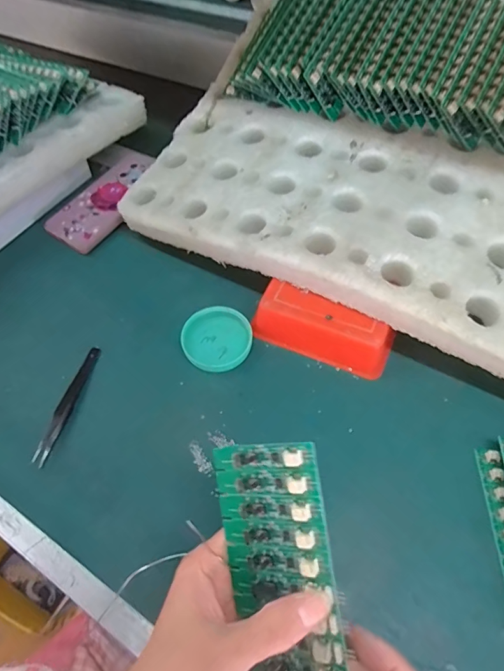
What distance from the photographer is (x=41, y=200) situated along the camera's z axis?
483 mm

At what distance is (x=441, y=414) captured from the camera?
1.185 ft

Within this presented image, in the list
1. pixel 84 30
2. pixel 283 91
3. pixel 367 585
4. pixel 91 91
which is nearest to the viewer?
pixel 367 585

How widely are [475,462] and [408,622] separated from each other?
5.01 inches

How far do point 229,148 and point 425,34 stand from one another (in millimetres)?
217

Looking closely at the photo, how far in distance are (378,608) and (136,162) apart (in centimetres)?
52.1

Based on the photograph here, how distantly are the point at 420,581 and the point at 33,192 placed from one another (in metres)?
0.518

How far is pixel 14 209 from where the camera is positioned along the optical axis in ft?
1.474

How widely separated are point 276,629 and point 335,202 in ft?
1.115

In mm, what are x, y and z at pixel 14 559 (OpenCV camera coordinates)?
(-544, 513, 944)

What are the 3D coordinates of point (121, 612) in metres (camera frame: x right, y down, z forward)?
(-0.090, 0.190, 0.286)

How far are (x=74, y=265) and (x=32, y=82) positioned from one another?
0.679 feet

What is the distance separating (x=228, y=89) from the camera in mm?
498

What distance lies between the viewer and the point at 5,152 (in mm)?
450

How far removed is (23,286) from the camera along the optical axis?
1.548 ft

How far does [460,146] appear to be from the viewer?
1.370 feet

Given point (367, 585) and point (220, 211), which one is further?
point (220, 211)

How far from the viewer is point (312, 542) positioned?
0.219m

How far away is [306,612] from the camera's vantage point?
0.209 metres

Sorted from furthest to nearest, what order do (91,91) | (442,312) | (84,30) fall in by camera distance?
1. (84,30)
2. (91,91)
3. (442,312)

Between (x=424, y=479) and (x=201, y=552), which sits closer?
(x=201, y=552)

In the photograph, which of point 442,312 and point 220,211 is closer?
point 442,312

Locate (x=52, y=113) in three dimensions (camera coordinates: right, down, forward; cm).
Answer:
(-23.6, -26.3, 48.6)
